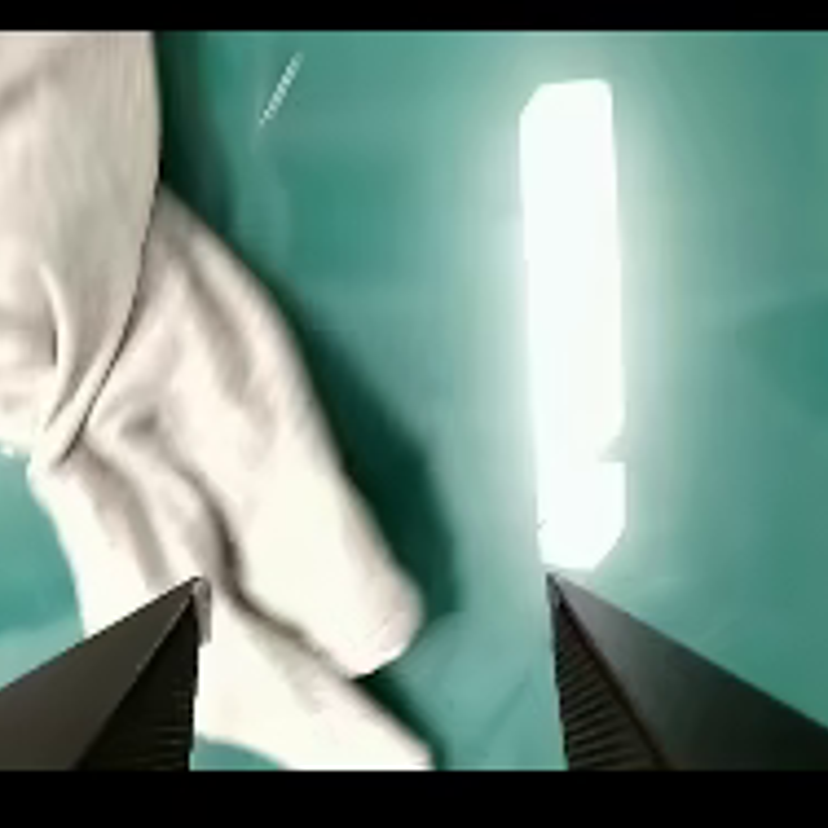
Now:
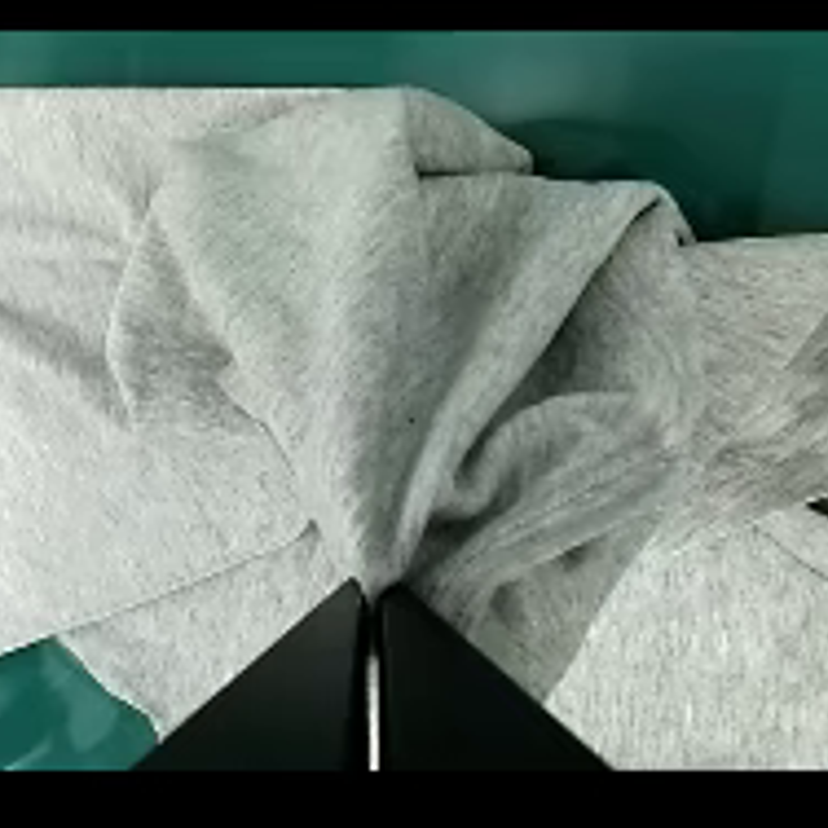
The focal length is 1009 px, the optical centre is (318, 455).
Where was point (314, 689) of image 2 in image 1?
on the gripper
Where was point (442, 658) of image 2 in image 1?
on the gripper
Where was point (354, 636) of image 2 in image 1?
on the gripper
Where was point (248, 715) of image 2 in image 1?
on the gripper
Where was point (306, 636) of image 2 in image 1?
on the gripper
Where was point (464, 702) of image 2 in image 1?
on the gripper
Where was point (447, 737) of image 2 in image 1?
on the gripper
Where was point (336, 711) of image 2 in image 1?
on the gripper
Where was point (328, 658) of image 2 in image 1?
on the gripper
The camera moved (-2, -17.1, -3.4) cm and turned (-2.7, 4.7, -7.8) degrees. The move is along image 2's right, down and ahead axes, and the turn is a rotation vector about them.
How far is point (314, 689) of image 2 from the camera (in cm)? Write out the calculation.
Match in image 1: it moves with the camera, so can't triangulate
Estimated depth ~ 12.2 cm
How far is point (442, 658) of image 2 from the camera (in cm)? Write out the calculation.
Match in image 1: it moves with the camera, so can't triangulate
Estimated depth ~ 13.1 cm
